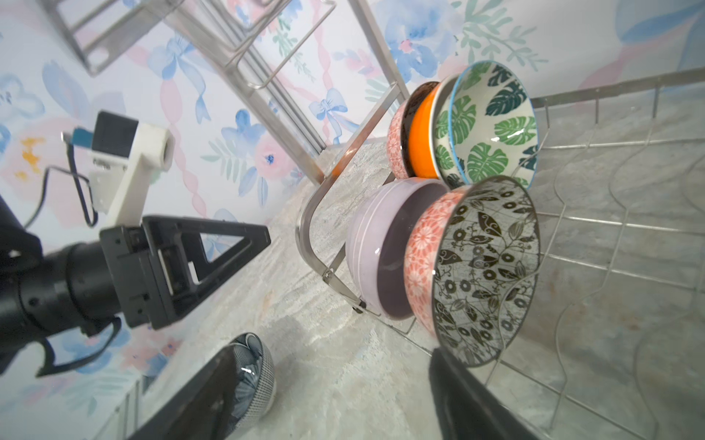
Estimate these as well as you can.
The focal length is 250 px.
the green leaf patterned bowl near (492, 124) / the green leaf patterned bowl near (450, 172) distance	10.1 cm
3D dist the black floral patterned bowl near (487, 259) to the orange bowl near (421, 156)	10.1 cm
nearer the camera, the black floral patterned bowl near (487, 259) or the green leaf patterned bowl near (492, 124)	the black floral patterned bowl
